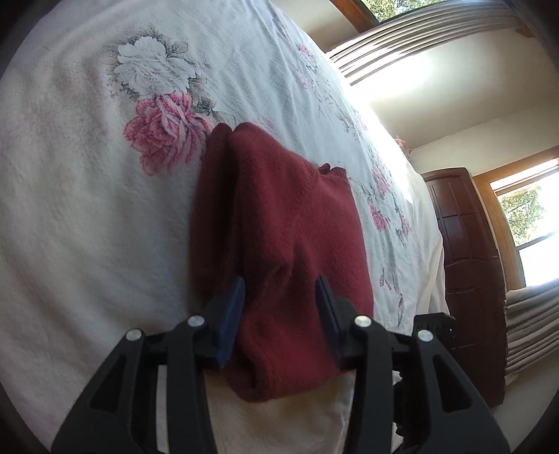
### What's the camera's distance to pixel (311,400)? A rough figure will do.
20 cm

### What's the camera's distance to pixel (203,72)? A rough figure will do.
25 cm

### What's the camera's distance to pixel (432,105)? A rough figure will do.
130 cm

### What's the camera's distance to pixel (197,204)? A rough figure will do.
18 cm

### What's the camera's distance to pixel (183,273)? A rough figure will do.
15 cm

